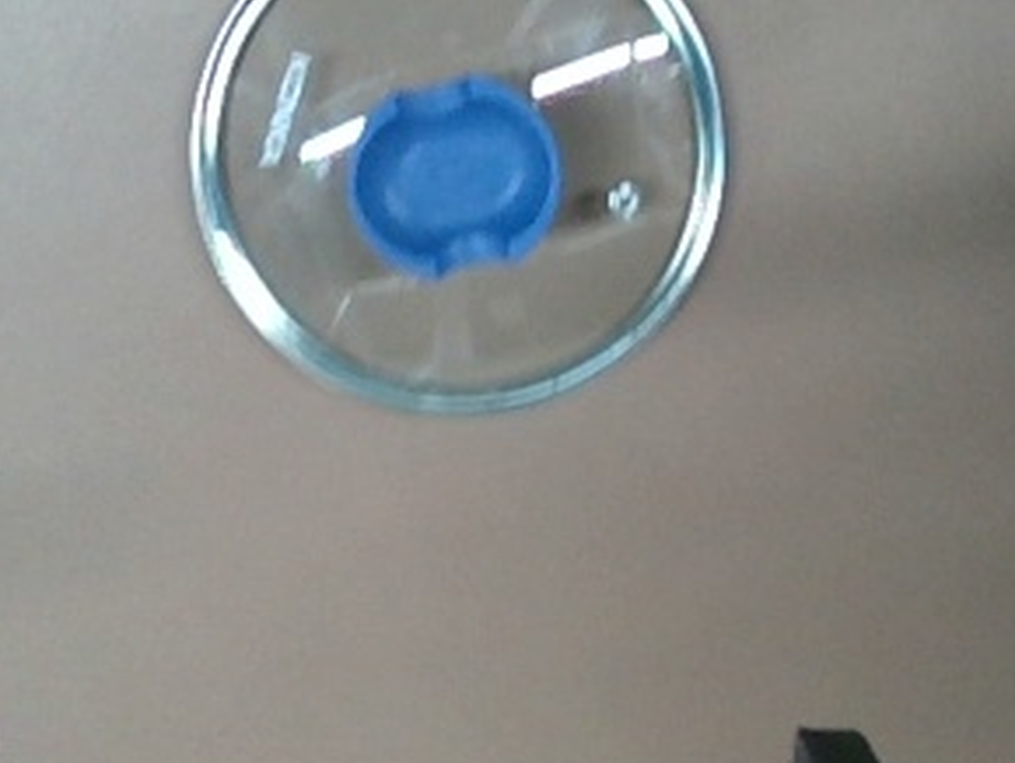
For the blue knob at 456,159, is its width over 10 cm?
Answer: nope
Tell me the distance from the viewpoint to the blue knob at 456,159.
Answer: It's about 39.6 cm away.
